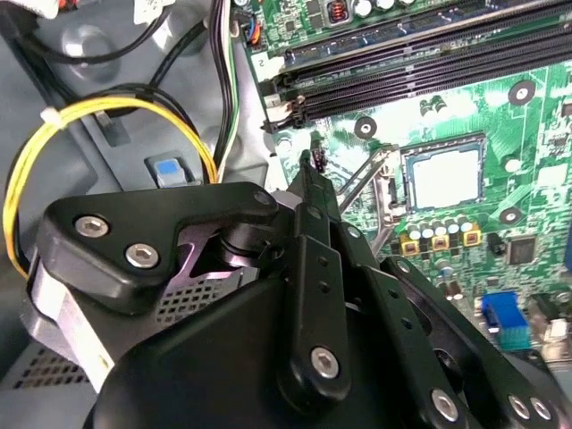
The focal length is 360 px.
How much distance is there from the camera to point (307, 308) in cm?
7.5

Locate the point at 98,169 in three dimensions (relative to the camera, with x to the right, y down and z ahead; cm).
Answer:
(-11.5, -2.6, 21.6)

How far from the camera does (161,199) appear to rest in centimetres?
9.2

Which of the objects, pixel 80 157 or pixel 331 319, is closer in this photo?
pixel 331 319

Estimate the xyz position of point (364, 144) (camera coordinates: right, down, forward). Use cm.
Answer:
(4.3, -3.6, 19.2)

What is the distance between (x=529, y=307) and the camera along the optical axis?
0.247m

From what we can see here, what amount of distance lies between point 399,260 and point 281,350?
0.239 feet

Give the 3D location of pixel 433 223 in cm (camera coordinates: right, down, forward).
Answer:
(9.0, 0.7, 21.4)

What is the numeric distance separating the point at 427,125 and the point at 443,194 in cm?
4.1

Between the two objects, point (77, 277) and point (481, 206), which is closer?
point (77, 277)

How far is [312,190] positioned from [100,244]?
3.61 inches

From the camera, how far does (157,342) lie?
0.061m

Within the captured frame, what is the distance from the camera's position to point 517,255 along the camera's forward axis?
0.226 metres

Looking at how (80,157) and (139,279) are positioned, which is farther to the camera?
(80,157)

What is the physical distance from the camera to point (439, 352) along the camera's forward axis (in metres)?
0.103

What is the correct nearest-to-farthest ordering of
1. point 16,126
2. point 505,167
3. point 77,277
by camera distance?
1. point 77,277
2. point 16,126
3. point 505,167

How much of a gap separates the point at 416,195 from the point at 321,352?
15.5cm

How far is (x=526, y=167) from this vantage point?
0.192 meters

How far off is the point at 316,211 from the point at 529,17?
12.5cm

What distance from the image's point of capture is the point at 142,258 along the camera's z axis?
0.237ft

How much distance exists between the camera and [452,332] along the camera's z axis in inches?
3.97

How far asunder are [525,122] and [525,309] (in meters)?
0.145

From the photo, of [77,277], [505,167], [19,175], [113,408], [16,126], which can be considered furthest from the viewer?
[505,167]
